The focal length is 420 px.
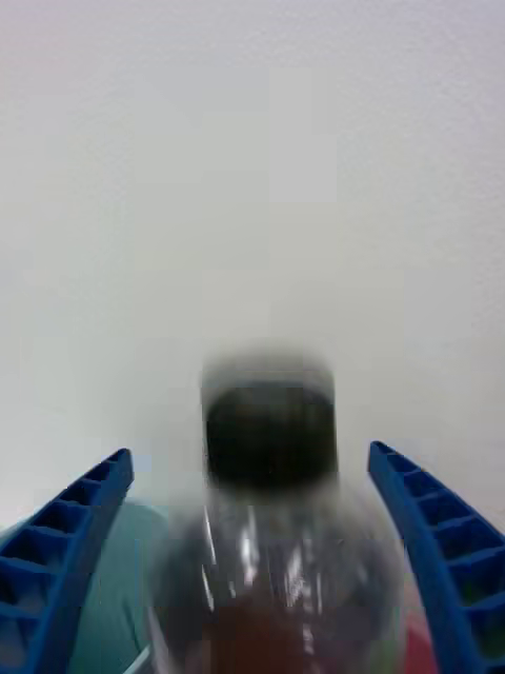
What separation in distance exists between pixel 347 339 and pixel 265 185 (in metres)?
0.087

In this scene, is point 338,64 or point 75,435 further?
point 75,435

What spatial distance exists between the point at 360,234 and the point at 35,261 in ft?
0.818

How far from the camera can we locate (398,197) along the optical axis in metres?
0.181

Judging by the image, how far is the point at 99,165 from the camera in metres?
0.250

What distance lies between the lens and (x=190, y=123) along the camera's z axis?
0.208 meters

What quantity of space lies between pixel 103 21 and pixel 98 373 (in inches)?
8.85

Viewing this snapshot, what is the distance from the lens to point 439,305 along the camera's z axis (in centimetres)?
18.7

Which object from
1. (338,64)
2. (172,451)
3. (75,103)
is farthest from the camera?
(172,451)

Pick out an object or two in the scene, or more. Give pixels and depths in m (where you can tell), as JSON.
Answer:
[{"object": "small clear plastic bottle", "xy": [270, 569]}, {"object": "plain white wall", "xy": [254, 158], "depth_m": 0.200}]

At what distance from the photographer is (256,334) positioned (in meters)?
0.231

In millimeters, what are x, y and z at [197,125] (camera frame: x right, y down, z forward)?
(-26, -108, 207)

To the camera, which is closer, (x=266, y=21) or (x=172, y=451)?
(x=266, y=21)

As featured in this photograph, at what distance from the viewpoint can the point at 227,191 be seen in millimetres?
211

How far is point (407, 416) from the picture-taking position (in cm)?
20.9

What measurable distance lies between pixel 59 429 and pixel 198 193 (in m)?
0.262

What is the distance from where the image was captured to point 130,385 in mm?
306

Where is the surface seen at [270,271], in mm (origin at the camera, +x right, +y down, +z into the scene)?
(12, -36, 216)
